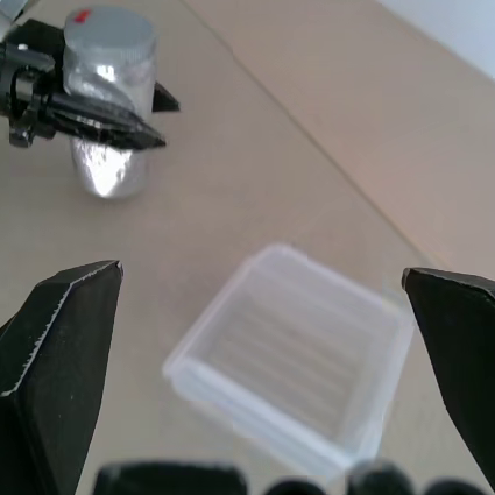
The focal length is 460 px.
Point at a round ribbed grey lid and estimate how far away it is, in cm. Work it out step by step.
Position in the image: (114, 35)
Edges: (64, 31), (156, 39)
Span in the image = √((156 - 64)² + (39 - 31)²) = 92 px
True span ≈ 5.3 cm
Depth = focal length · true span / span in the image = 460 · 5.3 / 92 = 26.5 cm
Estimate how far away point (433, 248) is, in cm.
40.1
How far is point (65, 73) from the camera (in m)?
0.28
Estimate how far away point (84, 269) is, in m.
0.09
